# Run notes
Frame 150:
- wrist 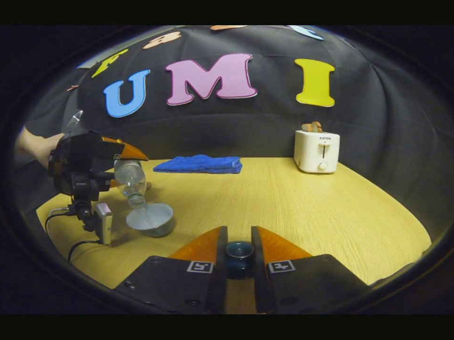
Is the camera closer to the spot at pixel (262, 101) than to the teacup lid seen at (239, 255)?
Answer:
nope
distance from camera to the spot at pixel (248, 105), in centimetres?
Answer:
58.7
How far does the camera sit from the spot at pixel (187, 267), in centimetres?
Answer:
6.5
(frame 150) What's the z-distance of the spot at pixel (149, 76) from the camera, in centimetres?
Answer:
54.7
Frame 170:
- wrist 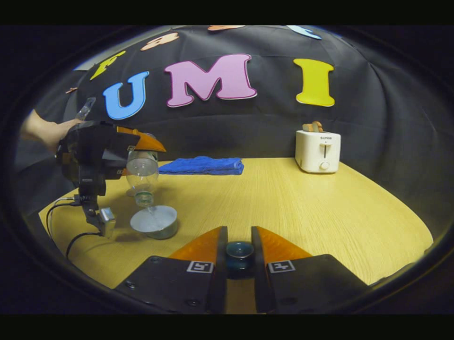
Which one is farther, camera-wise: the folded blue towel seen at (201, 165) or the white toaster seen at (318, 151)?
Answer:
folded blue towel
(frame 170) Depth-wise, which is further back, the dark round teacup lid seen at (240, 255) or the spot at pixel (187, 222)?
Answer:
spot at pixel (187, 222)
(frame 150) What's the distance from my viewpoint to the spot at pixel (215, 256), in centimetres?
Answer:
8.4
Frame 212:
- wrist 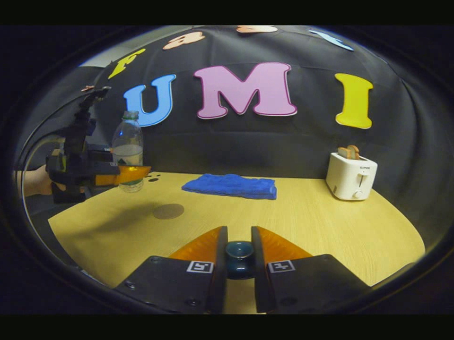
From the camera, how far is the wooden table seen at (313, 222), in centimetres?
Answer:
33.5
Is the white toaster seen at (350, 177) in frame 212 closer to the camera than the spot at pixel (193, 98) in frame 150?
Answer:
yep
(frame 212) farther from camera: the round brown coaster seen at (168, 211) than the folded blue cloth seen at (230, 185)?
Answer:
nope
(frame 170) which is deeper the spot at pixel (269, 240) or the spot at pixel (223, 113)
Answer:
spot at pixel (223, 113)
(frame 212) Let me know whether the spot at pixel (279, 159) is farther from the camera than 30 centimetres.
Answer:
yep
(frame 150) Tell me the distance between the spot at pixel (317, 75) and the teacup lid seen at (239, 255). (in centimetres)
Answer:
76.8
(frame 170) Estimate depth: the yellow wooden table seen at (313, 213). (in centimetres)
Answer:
26.7
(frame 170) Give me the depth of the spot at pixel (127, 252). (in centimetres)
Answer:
18.2
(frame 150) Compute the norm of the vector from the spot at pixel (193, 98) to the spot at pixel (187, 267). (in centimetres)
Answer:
68.3
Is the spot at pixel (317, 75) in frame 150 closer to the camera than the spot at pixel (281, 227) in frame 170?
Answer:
nope
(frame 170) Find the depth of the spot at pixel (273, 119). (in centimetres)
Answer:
60.3
